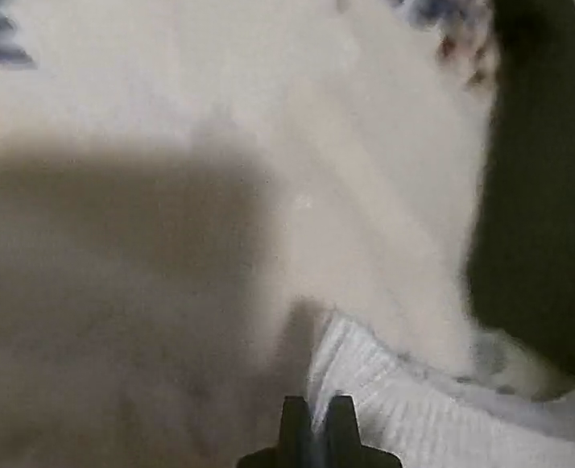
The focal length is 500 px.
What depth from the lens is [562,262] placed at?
201 millimetres

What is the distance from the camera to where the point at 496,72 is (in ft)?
0.772

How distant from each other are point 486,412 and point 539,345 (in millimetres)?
49

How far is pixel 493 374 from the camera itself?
0.592 ft

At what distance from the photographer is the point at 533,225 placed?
0.200 meters

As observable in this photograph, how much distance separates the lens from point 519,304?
191 millimetres

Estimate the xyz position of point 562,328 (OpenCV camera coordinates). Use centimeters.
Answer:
(12.7, 4.1, 20.0)

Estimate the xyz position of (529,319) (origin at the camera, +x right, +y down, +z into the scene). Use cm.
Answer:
(10.5, 3.5, 19.2)

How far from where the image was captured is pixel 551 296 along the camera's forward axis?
0.197 meters

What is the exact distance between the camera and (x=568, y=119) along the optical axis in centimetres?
22.2

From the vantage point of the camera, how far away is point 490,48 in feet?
0.783
